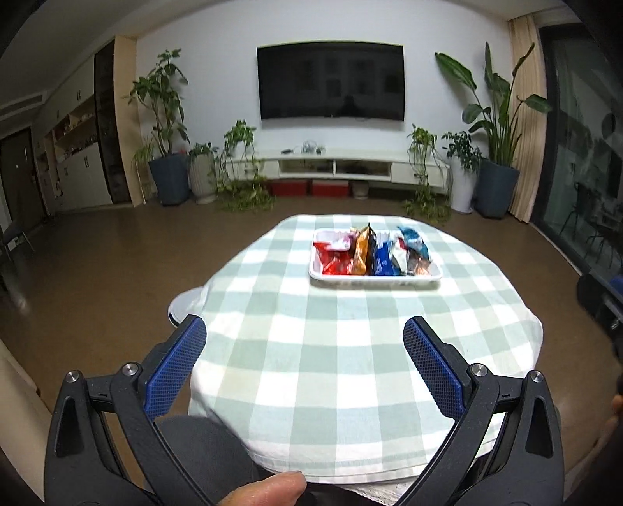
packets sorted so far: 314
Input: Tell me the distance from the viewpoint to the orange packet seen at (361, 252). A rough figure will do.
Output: That's 44 centimeters.
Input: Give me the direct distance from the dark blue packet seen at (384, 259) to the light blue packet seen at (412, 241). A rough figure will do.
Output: They're about 7 centimeters apart.
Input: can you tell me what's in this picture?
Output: a two-fingered gripper faces a table with a checkered cloth and a white tray of colorful packets, in a room with potted plants and a wall-mounted tv.
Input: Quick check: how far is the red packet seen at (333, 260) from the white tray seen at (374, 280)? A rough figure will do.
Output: That's roughly 9 centimeters.
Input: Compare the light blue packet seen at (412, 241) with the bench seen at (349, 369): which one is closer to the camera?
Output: That's the bench.
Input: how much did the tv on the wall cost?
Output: i can't tell its price from a photo.
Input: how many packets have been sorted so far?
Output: 314 packets
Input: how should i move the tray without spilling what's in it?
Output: hold it firmly by opposite sides and keep it level as you lift.
